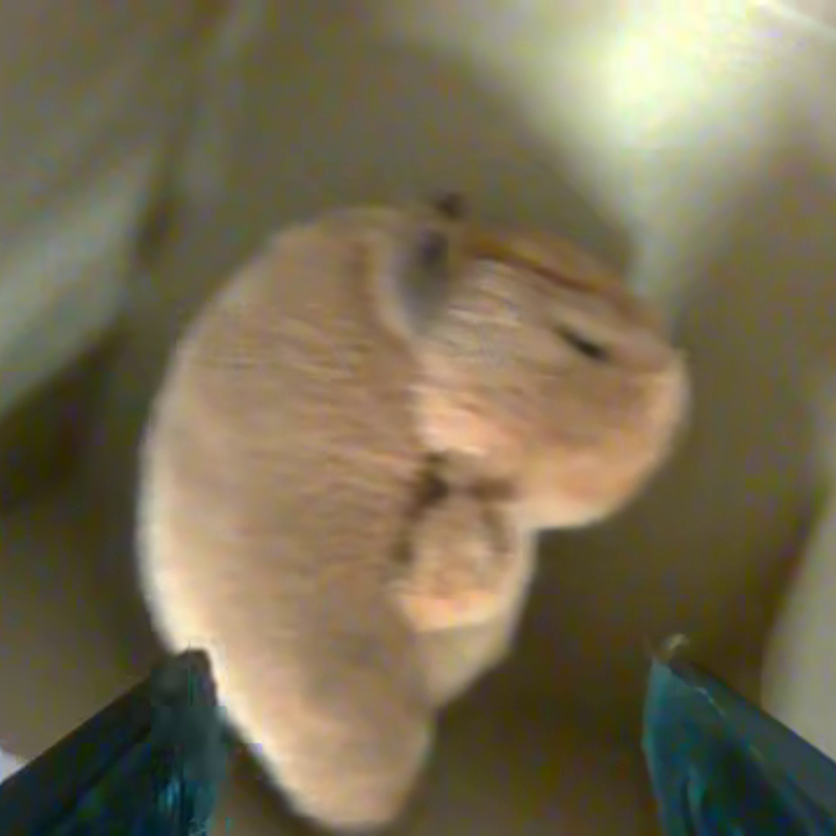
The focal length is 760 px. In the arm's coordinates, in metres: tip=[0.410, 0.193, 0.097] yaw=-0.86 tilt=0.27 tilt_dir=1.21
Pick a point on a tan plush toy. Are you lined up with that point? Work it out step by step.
Tan plush toy: at (379, 512)
Going straight down, the gripper lands at: (465, 592)
Gap right in the picture ≈ -0.015 m
Gap up in the picture ≈ 0.012 m
Picture right, in the arm's axes = (cos(yaw), sin(yaw)) = (cos(-0.86), sin(-0.86)) = (0.652, -0.758)
Picture up, in the arm's axes = (-sin(yaw), cos(yaw)) = (0.758, 0.652)
Move = gap right · picture right + gap up · picture up = -0.015 · (0.652, -0.758) + 0.012 · (0.758, 0.652) = (-0.001, 0.019) m
New position = tip + move = (0.410, 0.193) + (-0.001, 0.019) = (0.409, 0.212) m
Distance to move = √((-0.001)² + 0.019²) = 0.019 m
Lined up (within 0.02 m)? 0.019 < 0.02, so yes
